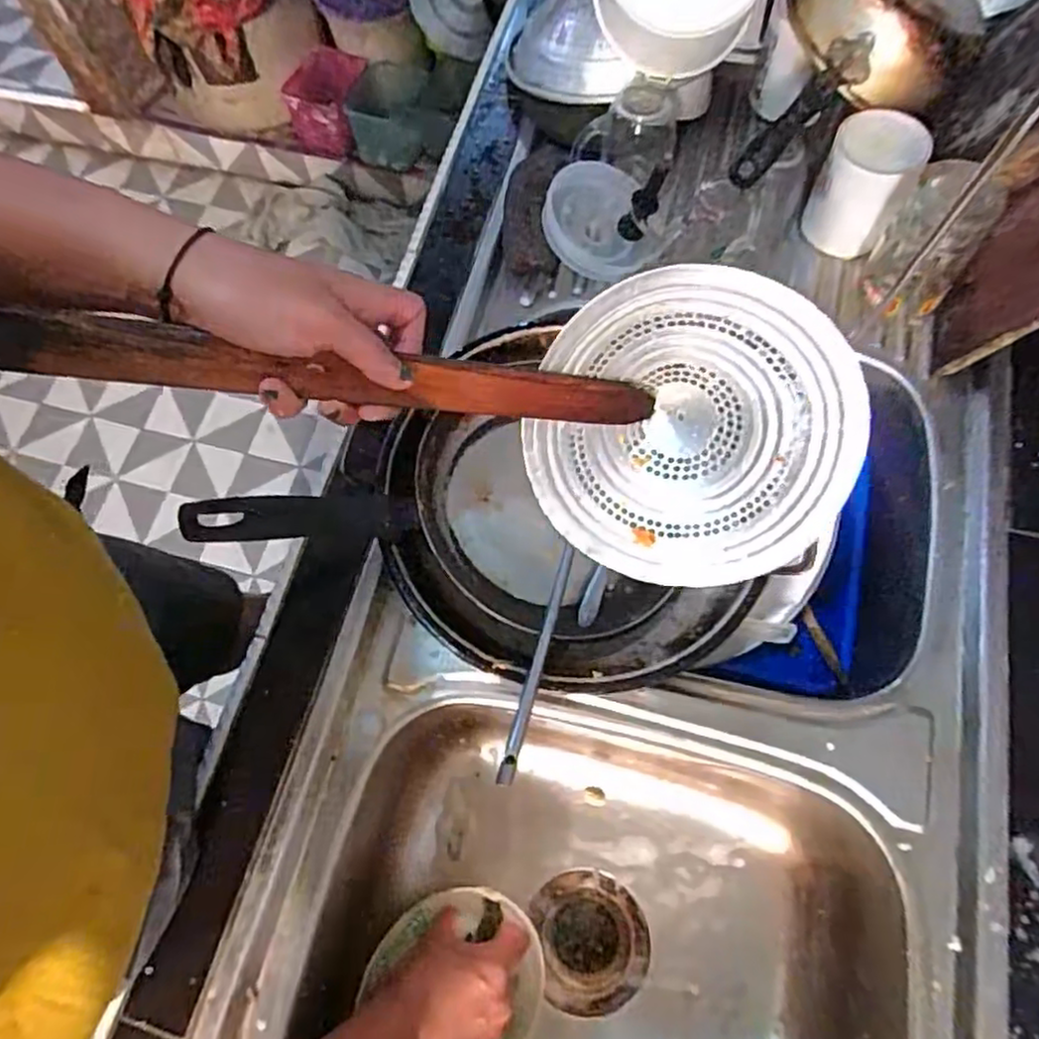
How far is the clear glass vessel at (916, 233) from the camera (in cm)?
57.4
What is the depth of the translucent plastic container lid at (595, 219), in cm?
66.1
